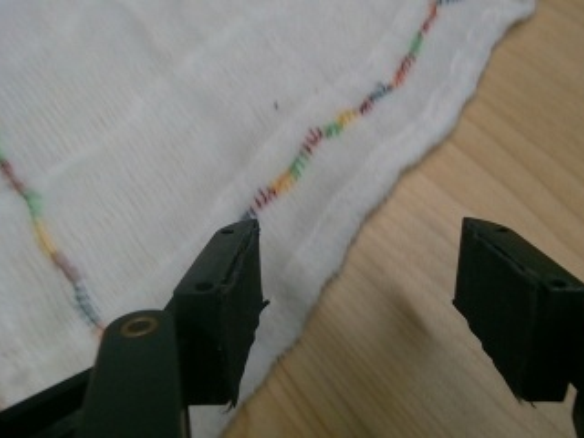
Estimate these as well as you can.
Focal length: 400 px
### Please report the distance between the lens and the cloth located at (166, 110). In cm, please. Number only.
14.6

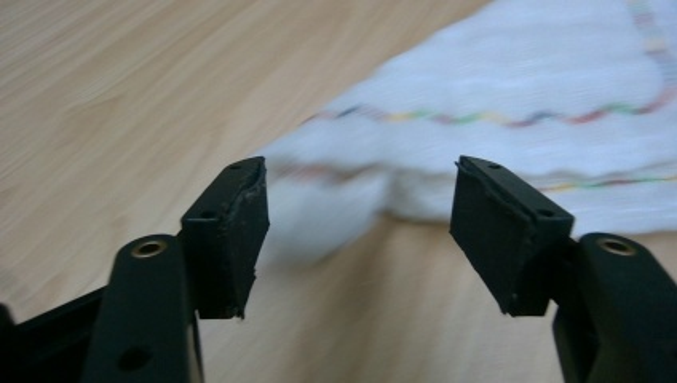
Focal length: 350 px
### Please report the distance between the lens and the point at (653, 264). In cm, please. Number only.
6.5

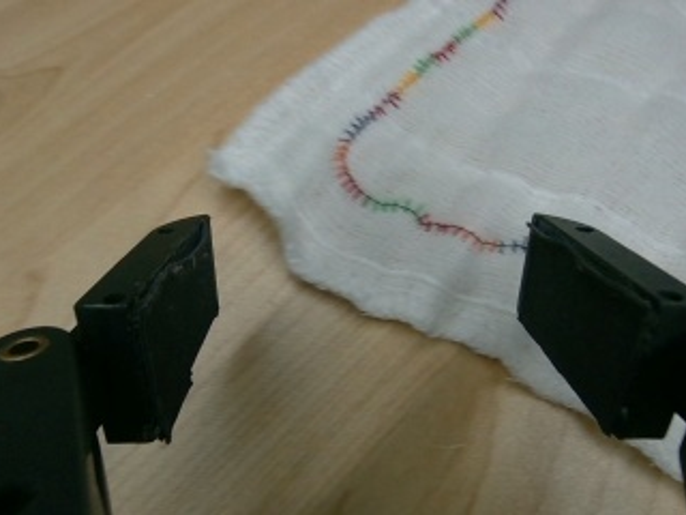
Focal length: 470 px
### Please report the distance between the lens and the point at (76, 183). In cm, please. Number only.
13.5

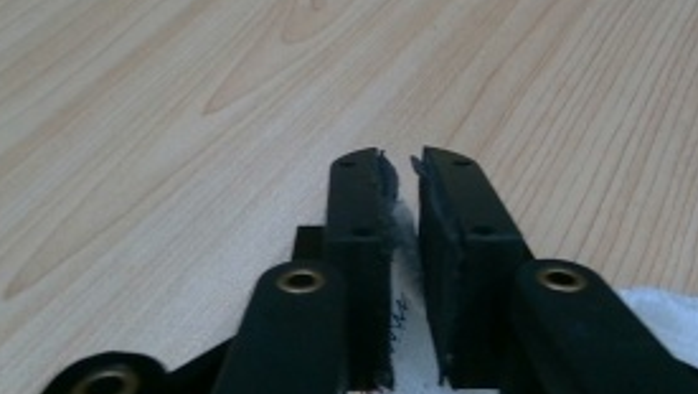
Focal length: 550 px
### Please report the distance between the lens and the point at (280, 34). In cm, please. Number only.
19.7

